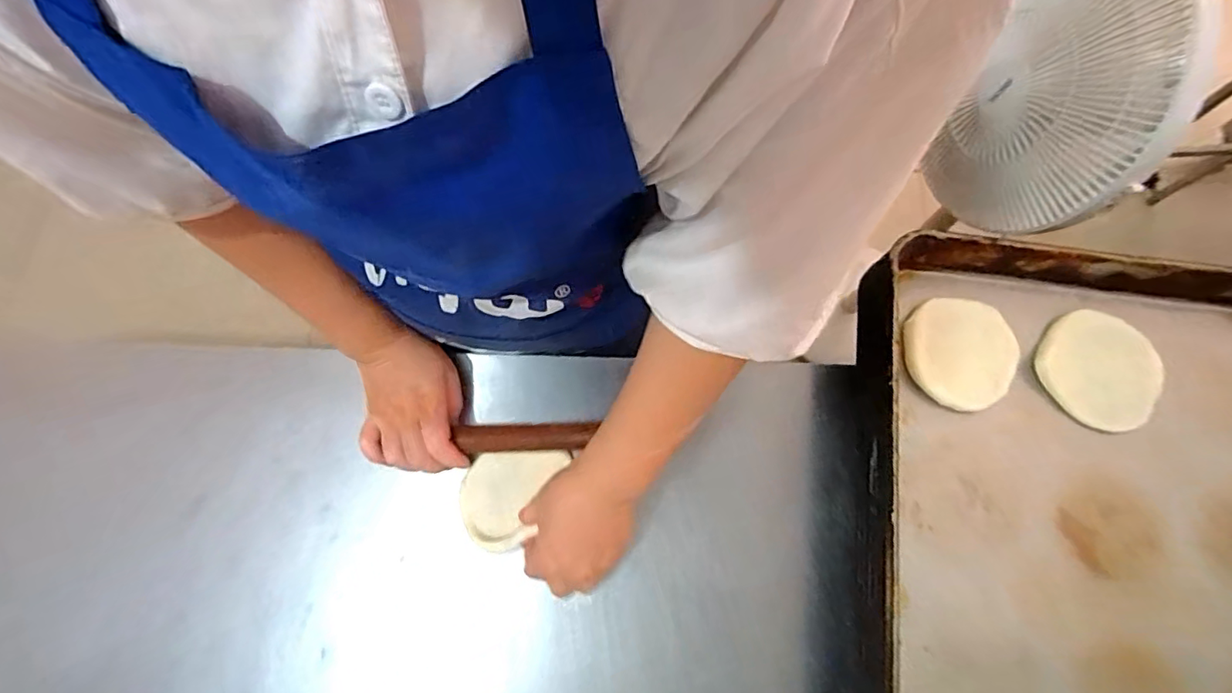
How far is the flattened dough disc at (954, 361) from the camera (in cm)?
50.5
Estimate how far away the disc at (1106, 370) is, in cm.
50.9
